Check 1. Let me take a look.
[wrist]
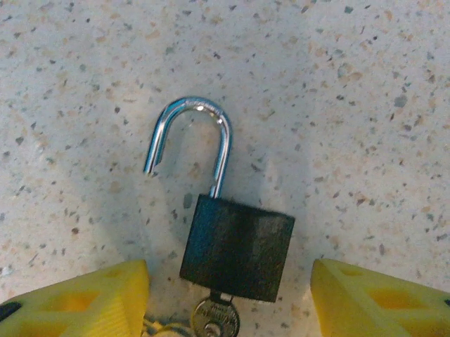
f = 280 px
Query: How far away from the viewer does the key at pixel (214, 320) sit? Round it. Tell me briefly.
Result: It's 9 cm away.
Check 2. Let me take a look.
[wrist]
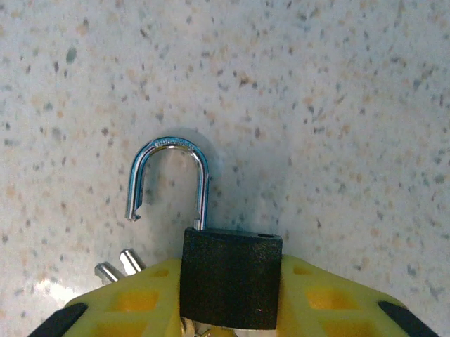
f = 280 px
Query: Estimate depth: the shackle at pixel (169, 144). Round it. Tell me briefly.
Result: I'd estimate 9 cm.
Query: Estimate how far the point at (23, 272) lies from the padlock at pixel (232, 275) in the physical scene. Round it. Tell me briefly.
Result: Somewhere around 7 cm.
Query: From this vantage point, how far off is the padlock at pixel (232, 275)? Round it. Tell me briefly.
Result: 8 cm or so.
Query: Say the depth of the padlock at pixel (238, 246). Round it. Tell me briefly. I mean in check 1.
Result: 9 cm from the camera.
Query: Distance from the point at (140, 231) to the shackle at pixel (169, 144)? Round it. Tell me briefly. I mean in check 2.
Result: About 3 cm.
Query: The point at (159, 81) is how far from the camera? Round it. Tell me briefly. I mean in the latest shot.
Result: It's 10 cm away.
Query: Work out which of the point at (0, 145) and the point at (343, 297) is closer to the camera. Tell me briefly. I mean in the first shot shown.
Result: Should be the point at (343, 297).
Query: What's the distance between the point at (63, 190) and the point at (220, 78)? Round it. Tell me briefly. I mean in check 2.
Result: That's roughly 7 cm.
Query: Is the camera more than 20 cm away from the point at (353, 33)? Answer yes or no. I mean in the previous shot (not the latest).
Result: no
